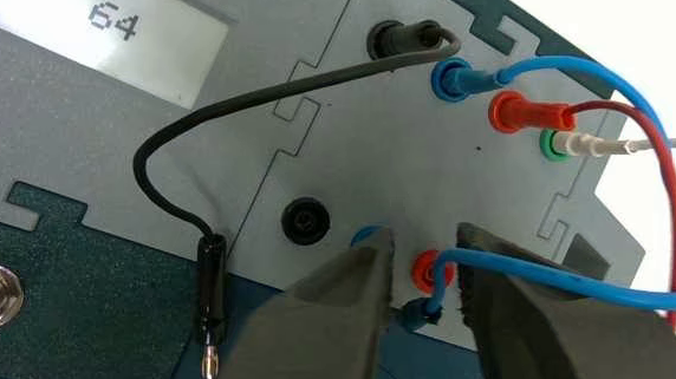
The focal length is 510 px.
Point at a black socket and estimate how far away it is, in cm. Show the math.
Location: (305, 221)
Edges: (288, 238), (321, 204)
Apparent span = √((321 − 288)² + (238 − 204)²) = 47 px
Actual span ≈ 1.3 cm
Depth = focal length × actual span / apparent span = 510 × 1.3 / 47 = 14.1 cm
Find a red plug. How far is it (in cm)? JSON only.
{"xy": [514, 113], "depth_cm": 15.7}
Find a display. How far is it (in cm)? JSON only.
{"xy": [65, 1], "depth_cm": 11.9}
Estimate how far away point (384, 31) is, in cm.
14.5
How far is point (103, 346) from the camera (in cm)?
13.2
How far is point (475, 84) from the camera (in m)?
0.14
